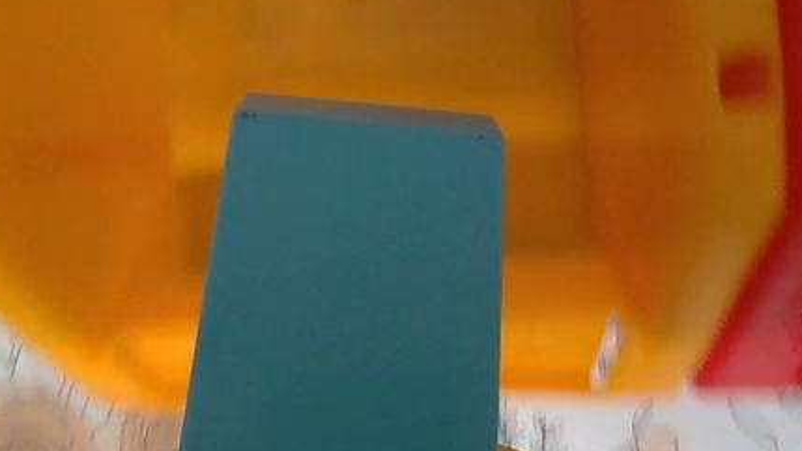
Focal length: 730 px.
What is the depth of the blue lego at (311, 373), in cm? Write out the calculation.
True size ~ 2.9 cm
Edge pixels: (194, 360), (495, 395)
Apparent size = sqrt((495 - 194)**2 + (395 - 360)**2) = 303 px
Distance from the camera = focal length * true size / apparent size = 730 * 2.9 / 303 = 7.0 cm
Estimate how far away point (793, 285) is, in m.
0.104
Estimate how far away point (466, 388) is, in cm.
7.0
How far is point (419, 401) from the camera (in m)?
0.070
